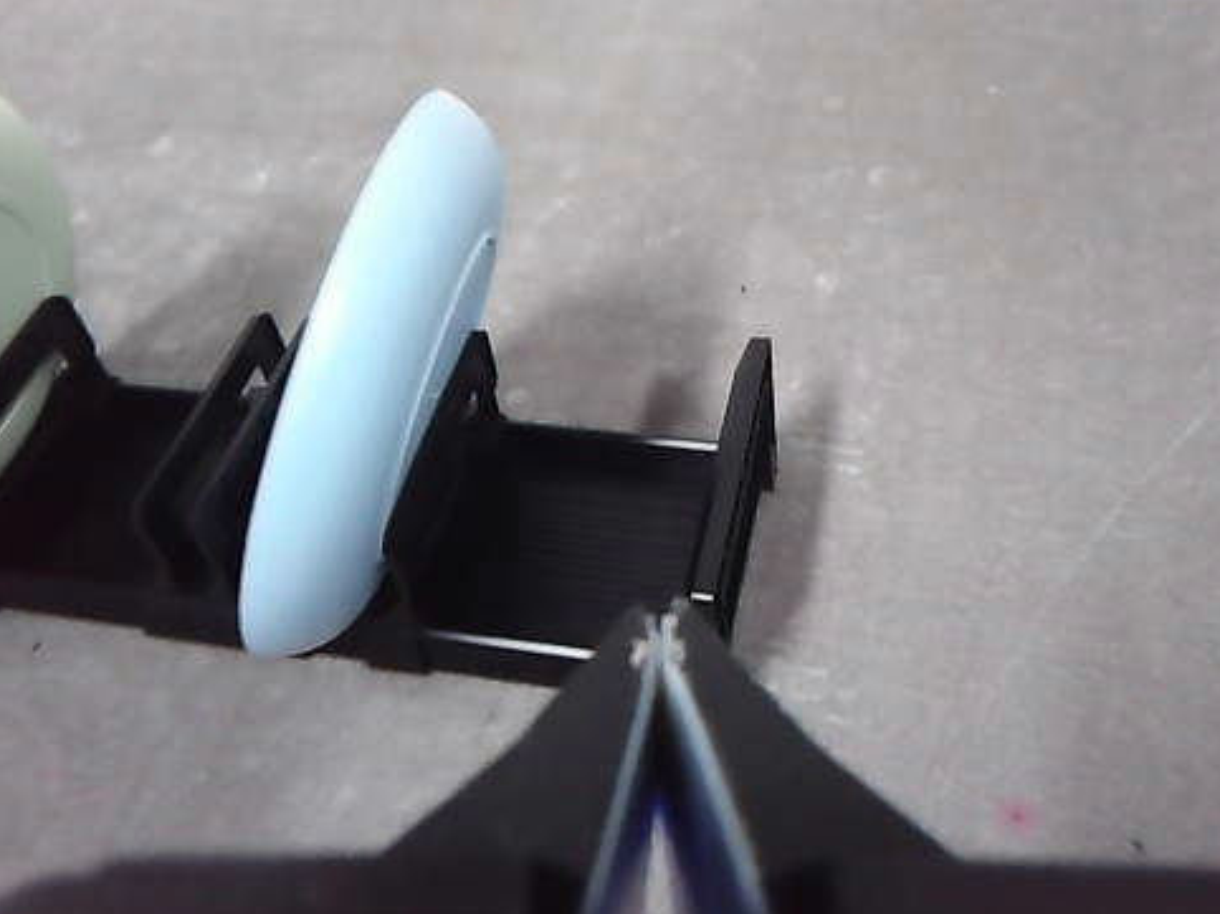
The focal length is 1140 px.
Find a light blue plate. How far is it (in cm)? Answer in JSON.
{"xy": [401, 294], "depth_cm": 31.1}
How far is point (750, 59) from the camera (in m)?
0.691
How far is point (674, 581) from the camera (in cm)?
44.1
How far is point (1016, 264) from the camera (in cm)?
54.7
